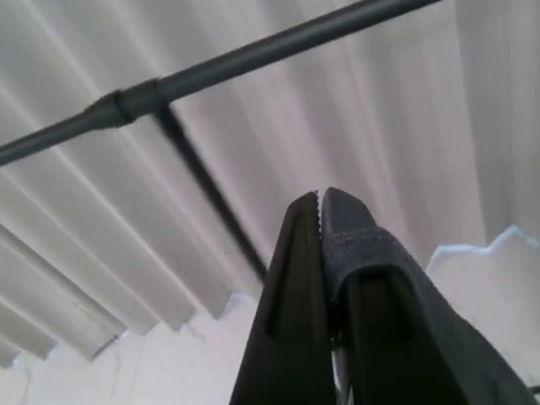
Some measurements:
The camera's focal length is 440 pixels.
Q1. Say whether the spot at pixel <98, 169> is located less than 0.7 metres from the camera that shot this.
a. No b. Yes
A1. a. No

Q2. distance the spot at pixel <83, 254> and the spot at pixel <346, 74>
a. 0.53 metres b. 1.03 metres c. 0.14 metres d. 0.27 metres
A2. b. 1.03 metres

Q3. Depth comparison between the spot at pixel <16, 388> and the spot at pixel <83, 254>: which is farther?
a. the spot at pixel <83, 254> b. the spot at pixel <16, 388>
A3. b. the spot at pixel <16, 388>

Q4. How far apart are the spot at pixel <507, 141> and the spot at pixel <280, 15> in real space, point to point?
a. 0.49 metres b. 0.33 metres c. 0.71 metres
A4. c. 0.71 metres

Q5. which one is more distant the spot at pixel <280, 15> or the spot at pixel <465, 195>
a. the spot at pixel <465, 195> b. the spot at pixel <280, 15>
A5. a. the spot at pixel <465, 195>

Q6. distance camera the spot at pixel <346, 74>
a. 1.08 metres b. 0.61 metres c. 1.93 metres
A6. a. 1.08 metres

